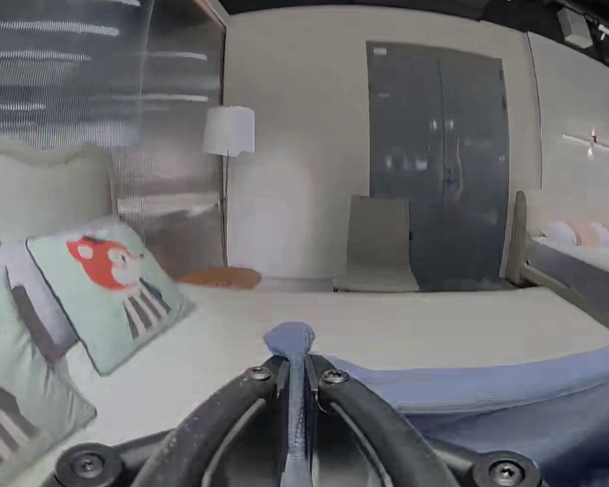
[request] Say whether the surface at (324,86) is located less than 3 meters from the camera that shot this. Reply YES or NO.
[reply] YES
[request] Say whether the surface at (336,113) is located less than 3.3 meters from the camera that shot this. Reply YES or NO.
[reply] YES
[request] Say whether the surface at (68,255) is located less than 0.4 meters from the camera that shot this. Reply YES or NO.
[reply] NO
